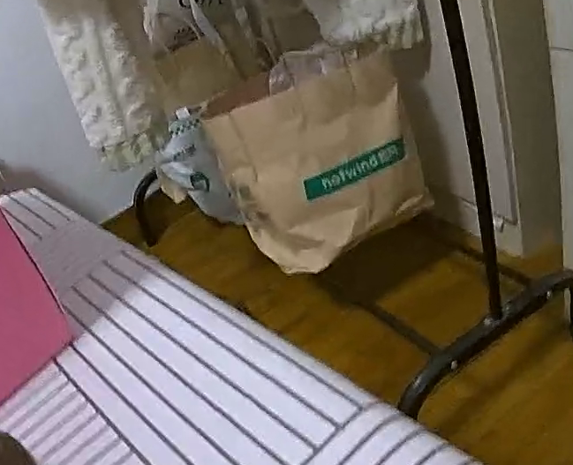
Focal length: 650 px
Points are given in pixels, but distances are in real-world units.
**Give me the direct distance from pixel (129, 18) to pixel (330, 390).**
86.0 cm

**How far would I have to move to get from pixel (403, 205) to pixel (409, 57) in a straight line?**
28.3 cm

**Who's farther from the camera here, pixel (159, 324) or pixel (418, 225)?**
pixel (418, 225)

